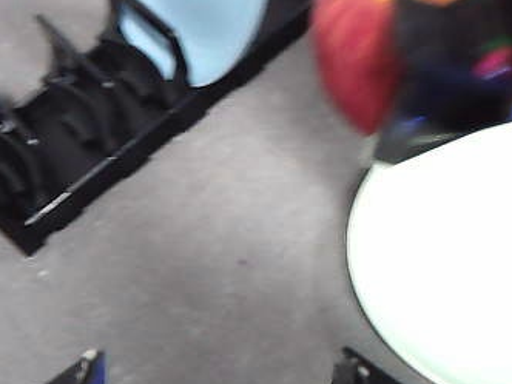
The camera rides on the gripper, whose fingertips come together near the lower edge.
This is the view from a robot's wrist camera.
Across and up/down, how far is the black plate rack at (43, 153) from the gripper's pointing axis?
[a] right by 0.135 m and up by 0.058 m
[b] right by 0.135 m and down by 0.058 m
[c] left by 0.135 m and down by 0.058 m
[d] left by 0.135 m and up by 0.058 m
c
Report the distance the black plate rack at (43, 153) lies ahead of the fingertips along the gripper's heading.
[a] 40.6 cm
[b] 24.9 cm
a
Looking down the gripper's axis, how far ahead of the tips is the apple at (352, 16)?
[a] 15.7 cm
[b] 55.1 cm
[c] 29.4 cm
a
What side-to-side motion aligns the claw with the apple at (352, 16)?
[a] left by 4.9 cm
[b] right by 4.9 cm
b
